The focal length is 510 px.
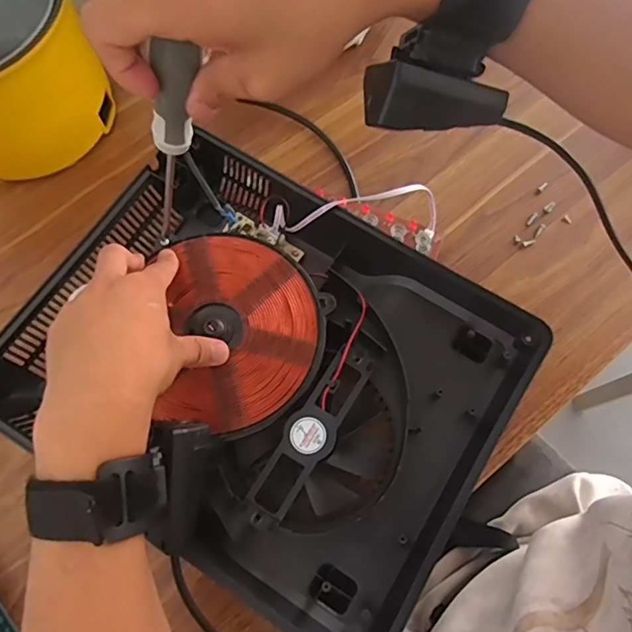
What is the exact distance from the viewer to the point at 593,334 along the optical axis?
0.425 meters

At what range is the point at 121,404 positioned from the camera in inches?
9.65

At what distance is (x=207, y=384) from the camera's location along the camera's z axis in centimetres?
36.3

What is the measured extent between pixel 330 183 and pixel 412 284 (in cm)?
13.4

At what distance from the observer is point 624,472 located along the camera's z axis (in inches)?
45.41

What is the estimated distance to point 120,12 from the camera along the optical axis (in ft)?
0.723

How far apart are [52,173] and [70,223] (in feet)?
0.182

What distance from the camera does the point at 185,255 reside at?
399mm

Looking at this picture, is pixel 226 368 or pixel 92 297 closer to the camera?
pixel 92 297

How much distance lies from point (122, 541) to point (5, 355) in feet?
0.712

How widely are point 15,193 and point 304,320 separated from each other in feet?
1.003

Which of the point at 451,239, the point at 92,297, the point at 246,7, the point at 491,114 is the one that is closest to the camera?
the point at 246,7

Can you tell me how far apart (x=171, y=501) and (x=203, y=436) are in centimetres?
3.9

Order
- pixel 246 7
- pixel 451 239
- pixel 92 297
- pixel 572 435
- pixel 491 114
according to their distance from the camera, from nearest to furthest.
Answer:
pixel 246 7, pixel 491 114, pixel 92 297, pixel 451 239, pixel 572 435

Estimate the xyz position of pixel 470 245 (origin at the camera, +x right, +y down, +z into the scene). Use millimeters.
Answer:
(139, -63, 451)

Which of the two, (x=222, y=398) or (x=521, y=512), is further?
(x=521, y=512)

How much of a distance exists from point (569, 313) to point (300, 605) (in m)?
0.319

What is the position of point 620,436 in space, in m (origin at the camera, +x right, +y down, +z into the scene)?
(0.708, 0.280, 1.138)

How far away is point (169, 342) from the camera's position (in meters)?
0.299

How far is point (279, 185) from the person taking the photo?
1.379 ft

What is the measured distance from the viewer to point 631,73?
0.806 ft

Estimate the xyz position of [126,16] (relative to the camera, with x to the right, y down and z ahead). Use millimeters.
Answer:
(-80, -126, 222)

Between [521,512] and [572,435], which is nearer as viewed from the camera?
[521,512]
